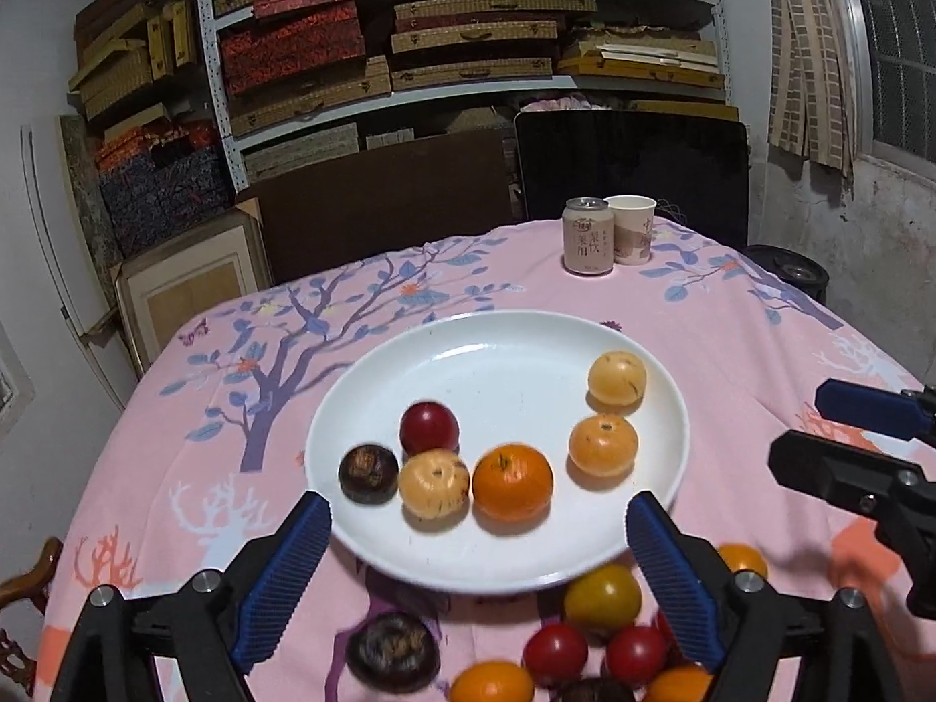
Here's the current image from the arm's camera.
Question: Estimate the distance from the camera to the paper cup at <633, 211>. In millimetres, please.
Answer: About 457 mm

Question: Tell me if the smooth orange fruit at <510, 477> would slide into a 80 mm opening without touching the sides.
Answer: Yep

Question: The can at <589, 217> or the smooth orange fruit at <510, 477>: which one is farther away from the camera?
Answer: The can

Question: Using depth, how far is the paper cup at <633, 211> from the can at <589, 217> in millimetres?
Answer: About 66 mm

